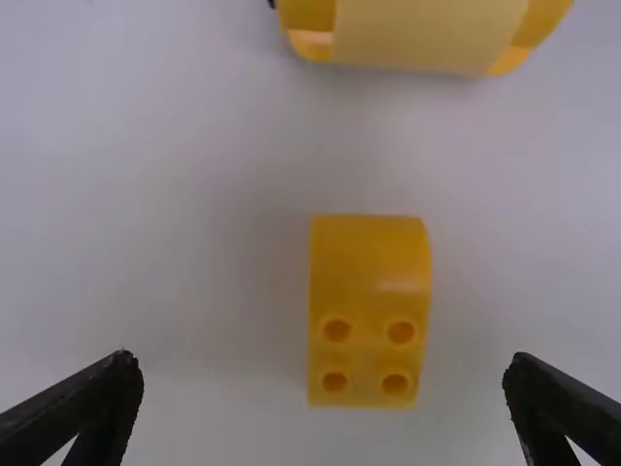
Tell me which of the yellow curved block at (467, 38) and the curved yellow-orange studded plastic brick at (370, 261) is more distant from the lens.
Of the yellow curved block at (467, 38) and the curved yellow-orange studded plastic brick at (370, 261), the more distant from the viewpoint is the curved yellow-orange studded plastic brick.
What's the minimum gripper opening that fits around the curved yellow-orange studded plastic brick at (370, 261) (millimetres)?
In reality, the curved yellow-orange studded plastic brick at (370, 261) is 30 millimeters wide.
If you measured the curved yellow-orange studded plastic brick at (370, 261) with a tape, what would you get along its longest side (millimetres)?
The length of the curved yellow-orange studded plastic brick at (370, 261) is about 54 millimeters.
